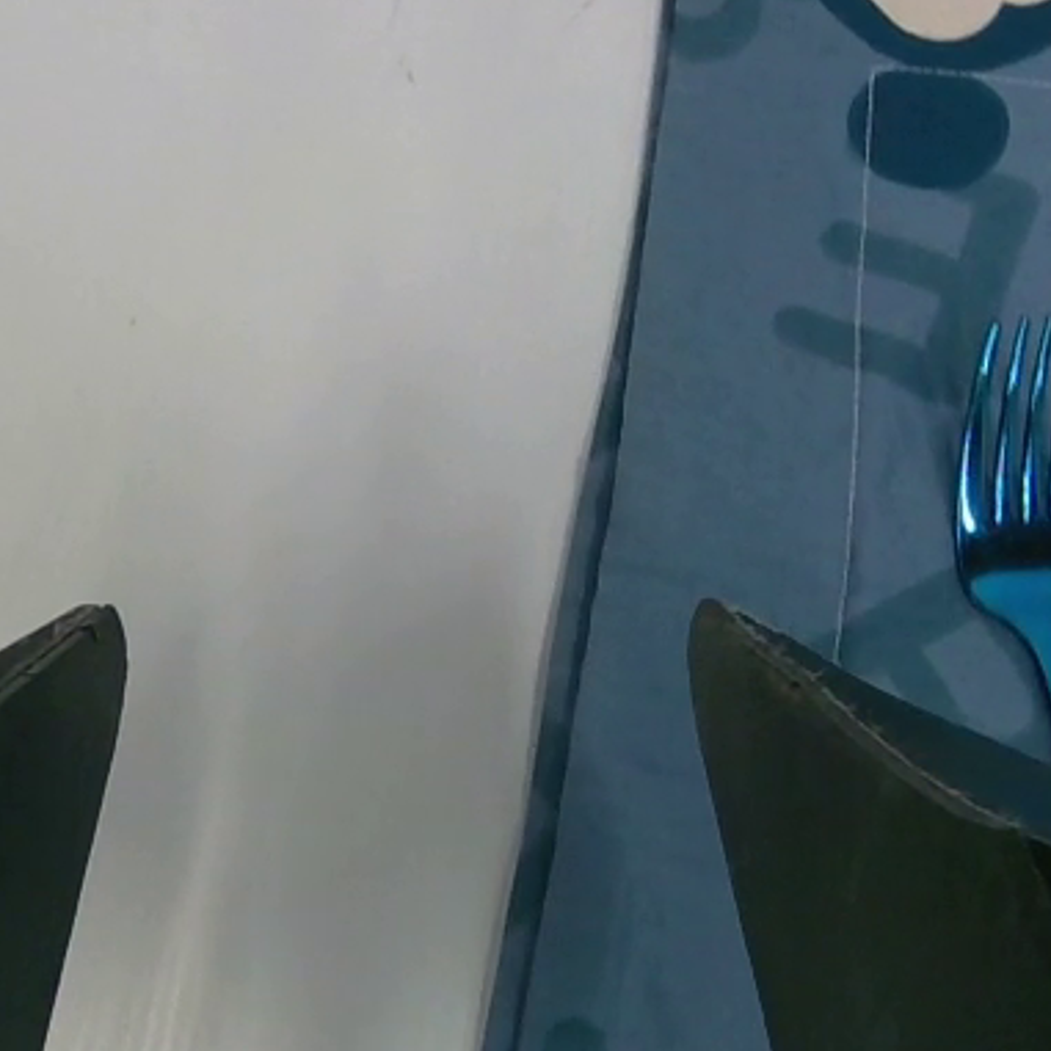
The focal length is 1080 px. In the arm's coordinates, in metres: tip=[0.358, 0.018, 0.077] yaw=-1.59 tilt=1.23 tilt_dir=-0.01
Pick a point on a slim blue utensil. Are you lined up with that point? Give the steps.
Slim blue utensil: pixel (1022, 561)
Going straight down, the gripper lands at: (413, 706)
Gap right in the picture ≈ 0.116 m
Gap up in the picture ≈ 0.026 m
Picture right, in the arm's axes = (cos(yaw), sin(yaw)) = (cos(-1.59), sin(-1.59)) = (-0.019, -1.000)
Picture up, in the arm's axes = (-sin(yaw), cos(yaw)) = (1.000, -0.019)
Move = gap right × picture right + gap up × picture up = 0.116 × (-0.019, -1.000) + 0.026 × (1.000, -0.019) = (0.024, -0.116) m
Goal = tip + move = (0.358, 0.018) + (0.024, -0.116) = (0.382, -0.098) m
Length of the move = √(0.024² + (-0.116)²) = 0.118 m
Lined up (within 0.02 m)? 0.118 ≥ 0.02, so no
